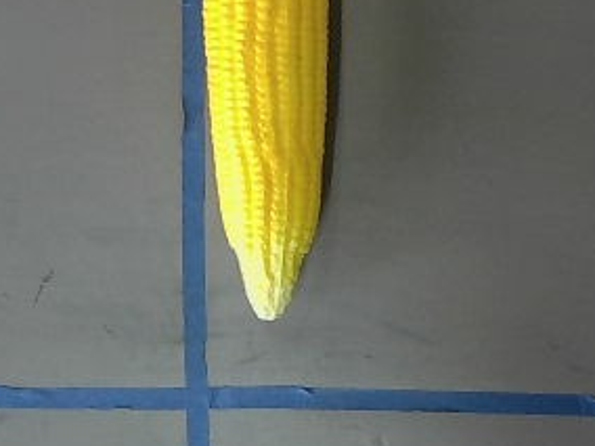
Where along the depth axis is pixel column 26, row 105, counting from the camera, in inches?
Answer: Its depth is about 17.2 inches.
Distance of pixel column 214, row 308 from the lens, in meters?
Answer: I'd estimate 0.443 meters.
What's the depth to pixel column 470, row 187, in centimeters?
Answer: 42.5 centimeters or so.
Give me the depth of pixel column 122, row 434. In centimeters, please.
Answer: Depth: 45.4 centimeters.
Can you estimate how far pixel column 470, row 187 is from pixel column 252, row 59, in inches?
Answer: Estimated: 4.5 inches.
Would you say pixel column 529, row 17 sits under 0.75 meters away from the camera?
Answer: Yes
